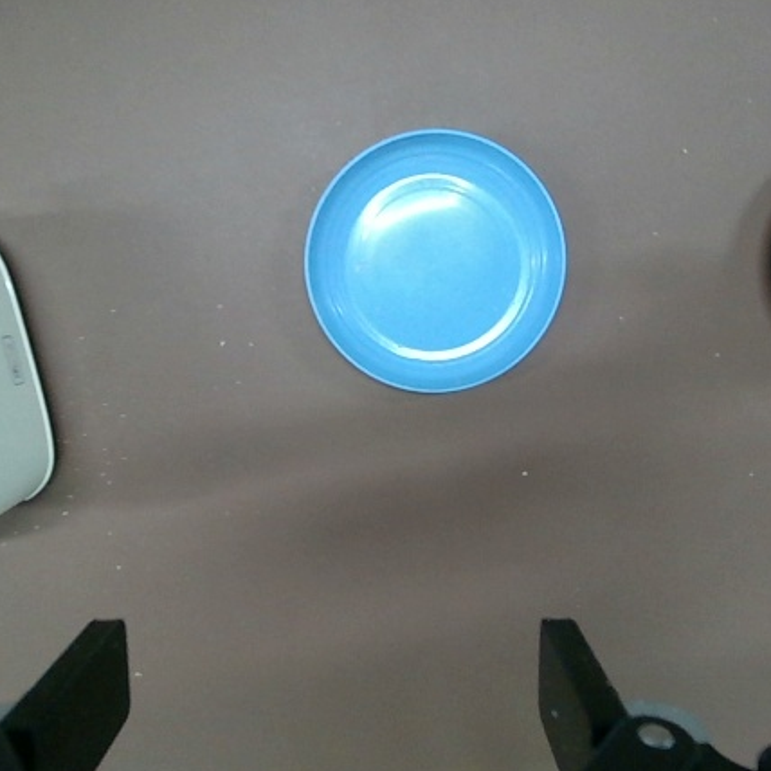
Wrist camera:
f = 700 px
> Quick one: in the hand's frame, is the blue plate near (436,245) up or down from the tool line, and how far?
4.9 in up
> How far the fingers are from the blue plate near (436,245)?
around 16.4 in
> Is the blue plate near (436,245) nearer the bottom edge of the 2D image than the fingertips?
no
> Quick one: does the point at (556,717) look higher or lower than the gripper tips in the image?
lower
